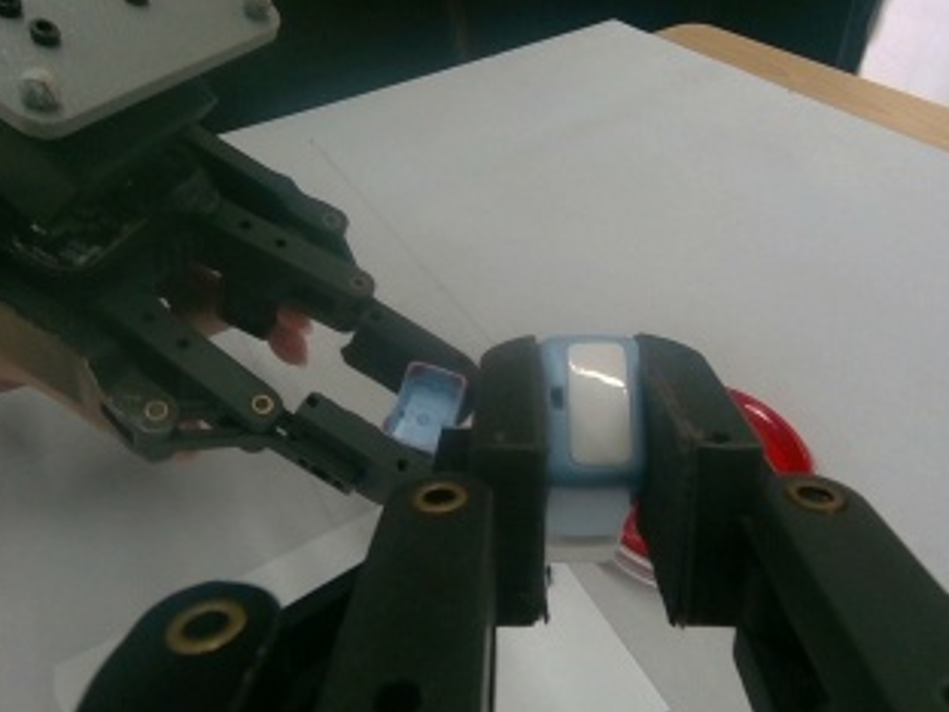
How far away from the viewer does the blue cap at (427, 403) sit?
Approximately 179 mm

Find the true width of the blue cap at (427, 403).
Approximately 17 mm

